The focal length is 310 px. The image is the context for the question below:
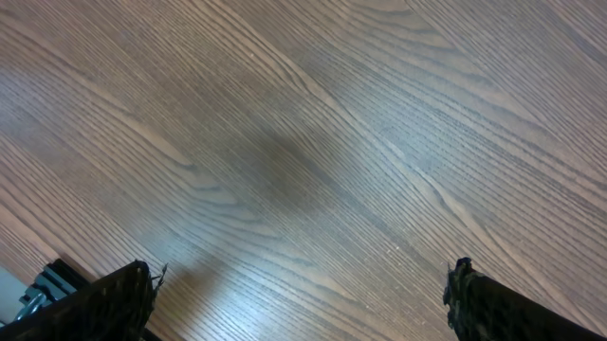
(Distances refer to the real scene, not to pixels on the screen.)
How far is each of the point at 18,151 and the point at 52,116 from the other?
0.203 ft

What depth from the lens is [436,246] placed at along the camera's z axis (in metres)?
0.35

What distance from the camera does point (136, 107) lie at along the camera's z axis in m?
0.35

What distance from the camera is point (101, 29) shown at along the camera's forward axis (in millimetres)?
347

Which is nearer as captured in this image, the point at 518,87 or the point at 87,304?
the point at 87,304

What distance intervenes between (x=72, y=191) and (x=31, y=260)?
107mm

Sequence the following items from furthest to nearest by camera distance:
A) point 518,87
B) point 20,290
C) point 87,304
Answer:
point 20,290 → point 518,87 → point 87,304

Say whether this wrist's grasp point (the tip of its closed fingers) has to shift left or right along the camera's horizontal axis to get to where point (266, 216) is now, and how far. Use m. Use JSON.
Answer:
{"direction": "left", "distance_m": 0.043}

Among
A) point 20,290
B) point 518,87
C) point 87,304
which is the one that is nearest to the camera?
point 87,304

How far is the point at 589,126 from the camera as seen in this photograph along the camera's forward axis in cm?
33.1

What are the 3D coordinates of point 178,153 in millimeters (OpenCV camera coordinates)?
(-146, -20, 357)

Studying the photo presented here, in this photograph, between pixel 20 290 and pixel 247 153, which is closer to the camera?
pixel 247 153

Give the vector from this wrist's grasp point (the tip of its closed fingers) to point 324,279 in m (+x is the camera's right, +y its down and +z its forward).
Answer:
(0.025, 0.095, 0.270)

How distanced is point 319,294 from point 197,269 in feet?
0.49

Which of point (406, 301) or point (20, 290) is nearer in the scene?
point (406, 301)

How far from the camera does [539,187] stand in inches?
13.41

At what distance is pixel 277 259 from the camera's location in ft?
1.20

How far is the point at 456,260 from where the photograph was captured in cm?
35.4

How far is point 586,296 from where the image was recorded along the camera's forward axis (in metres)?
0.35

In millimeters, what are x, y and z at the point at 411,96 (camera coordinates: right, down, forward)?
(117, -82, 337)

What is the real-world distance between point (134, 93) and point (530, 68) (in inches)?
17.35

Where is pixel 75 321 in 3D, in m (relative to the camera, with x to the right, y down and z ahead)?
(-0.049, 0.032, 0.066)

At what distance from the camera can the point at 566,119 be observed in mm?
332

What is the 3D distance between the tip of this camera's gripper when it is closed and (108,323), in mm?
52

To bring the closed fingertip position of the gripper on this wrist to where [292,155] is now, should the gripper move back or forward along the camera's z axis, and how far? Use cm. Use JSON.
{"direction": "forward", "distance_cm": 25.5}

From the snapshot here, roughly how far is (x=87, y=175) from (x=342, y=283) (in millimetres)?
331

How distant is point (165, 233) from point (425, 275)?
0.31 metres
